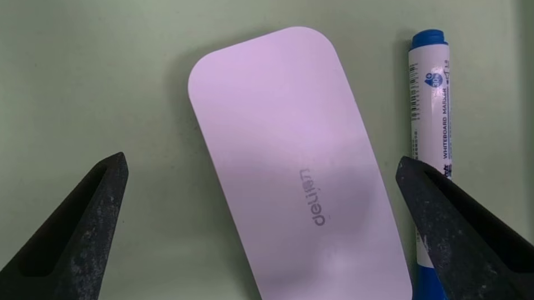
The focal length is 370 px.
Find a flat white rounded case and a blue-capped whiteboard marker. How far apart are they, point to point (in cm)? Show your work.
Flat white rounded case: pixel (301, 191), depth ~ 13.7 cm
Blue-capped whiteboard marker: pixel (431, 140), depth ~ 16.1 cm
Difference across the image ~ 6.6 cm
Depth difference = 16.1 - 13.7 = 2.4 cm
Straight-line distance = sqrt(difference across the image**2 + depth difference**2) = sqrt(6.6**2 + 2.4**2) = 7.0 cm
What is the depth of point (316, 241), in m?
0.14
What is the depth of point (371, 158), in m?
0.14
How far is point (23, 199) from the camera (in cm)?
15.7
